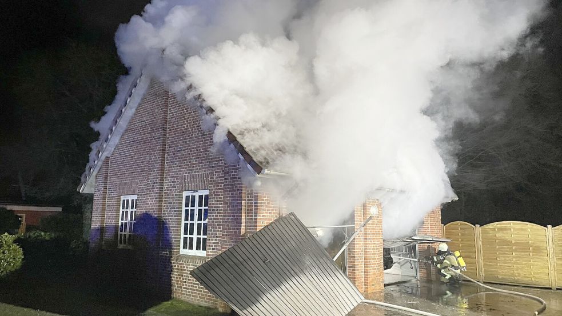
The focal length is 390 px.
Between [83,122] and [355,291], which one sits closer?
[355,291]

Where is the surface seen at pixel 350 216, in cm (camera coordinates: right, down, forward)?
(157, 132, 880)

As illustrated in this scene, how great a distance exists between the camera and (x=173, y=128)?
9203 millimetres

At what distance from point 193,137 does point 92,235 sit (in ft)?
15.7

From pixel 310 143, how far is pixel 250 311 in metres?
3.90

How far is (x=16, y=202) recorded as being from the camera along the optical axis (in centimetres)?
2486

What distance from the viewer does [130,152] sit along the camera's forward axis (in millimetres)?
10352

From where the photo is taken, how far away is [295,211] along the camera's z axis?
25.9 feet

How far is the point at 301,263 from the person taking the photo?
18.8 ft

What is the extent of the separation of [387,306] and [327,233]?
2089 mm

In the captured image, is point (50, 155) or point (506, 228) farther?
point (50, 155)

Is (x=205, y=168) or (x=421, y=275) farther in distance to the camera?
(x=421, y=275)

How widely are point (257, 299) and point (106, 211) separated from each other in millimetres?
7042

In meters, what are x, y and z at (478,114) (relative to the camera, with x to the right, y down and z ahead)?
(8.51, -1.90, 16.92)

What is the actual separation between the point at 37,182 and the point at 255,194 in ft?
93.6

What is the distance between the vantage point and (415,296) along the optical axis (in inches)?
341

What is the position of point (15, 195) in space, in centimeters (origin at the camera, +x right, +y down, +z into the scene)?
(-1932, 274, 2850)

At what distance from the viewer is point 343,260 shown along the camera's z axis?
29.2 feet

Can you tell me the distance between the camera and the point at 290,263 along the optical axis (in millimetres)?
5645

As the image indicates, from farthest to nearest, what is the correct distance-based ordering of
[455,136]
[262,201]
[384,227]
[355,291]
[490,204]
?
1. [490,204]
2. [455,136]
3. [384,227]
4. [262,201]
5. [355,291]

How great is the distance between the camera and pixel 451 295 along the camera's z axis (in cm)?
886

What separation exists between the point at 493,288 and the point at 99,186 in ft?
34.7

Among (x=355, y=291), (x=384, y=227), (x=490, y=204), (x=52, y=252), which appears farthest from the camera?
(x=490, y=204)
